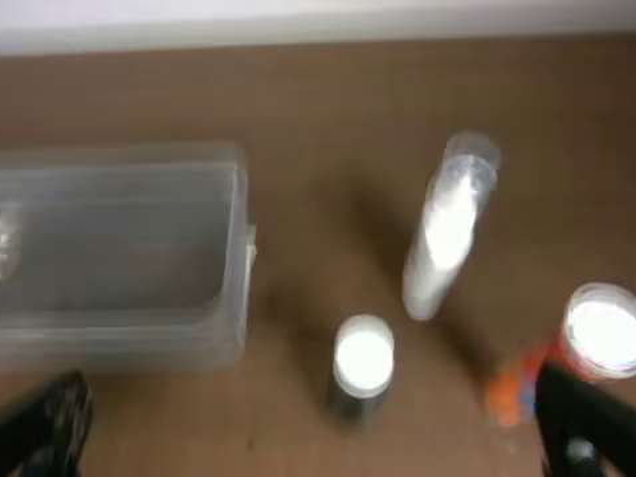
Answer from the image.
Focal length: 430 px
**Could you estimate how far pixel (153, 411) is from the camera? Roughly is fine.**
The depth is 31 centimeters.

**Give the pixel coordinates of a white cap.**
(362, 369)

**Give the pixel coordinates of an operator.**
The camera can't see the operator from here.

